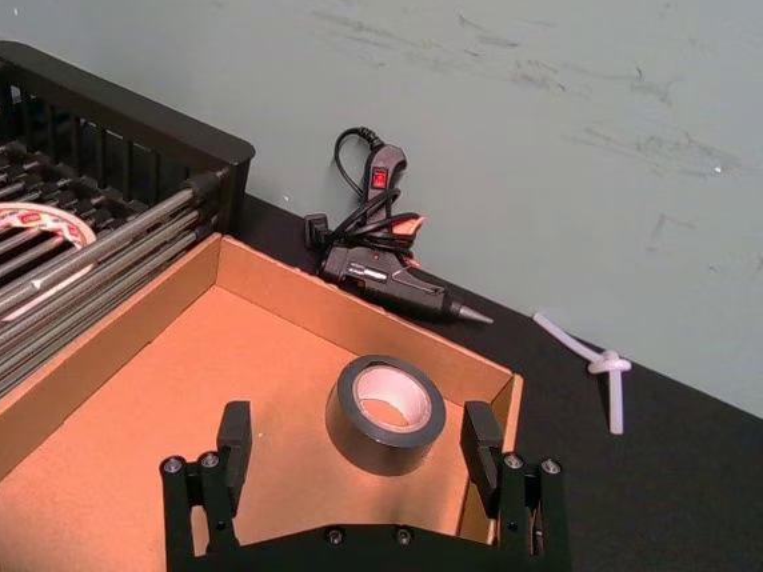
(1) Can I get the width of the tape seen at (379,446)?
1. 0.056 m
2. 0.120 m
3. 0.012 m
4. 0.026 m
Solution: 1
